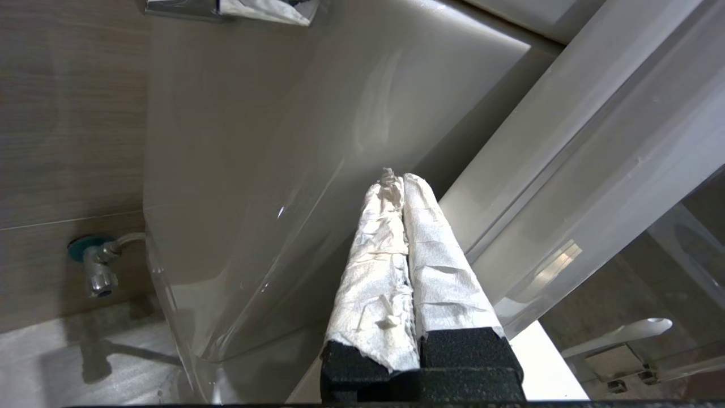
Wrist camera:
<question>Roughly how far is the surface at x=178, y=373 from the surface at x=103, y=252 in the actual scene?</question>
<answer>10.7 in</answer>
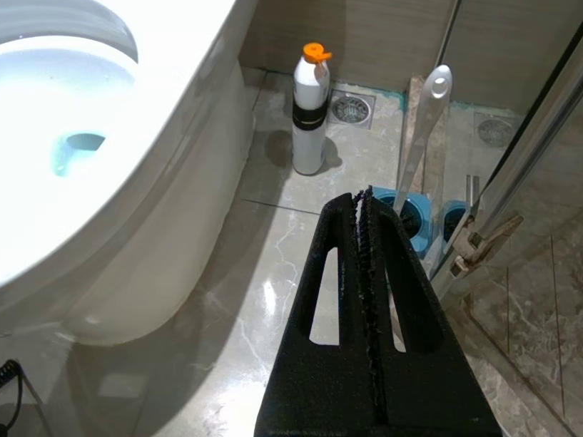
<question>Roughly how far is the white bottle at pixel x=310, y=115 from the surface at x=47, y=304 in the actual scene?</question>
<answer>20.7 in</answer>
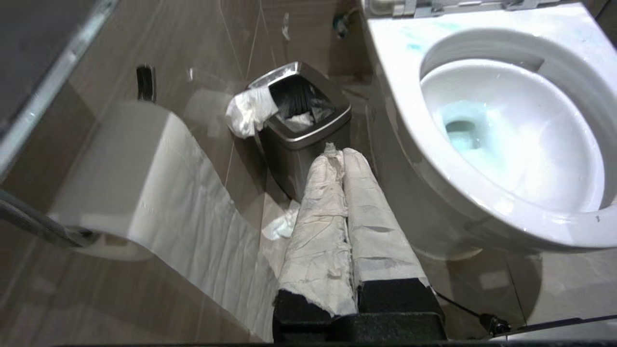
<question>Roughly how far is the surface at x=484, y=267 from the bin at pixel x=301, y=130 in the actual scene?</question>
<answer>21.4 in</answer>
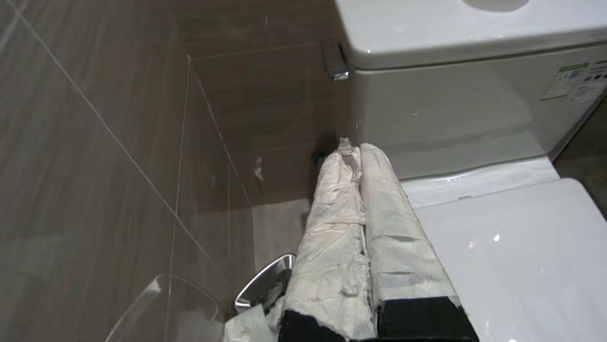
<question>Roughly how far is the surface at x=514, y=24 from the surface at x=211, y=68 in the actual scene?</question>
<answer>23.9 in</answer>
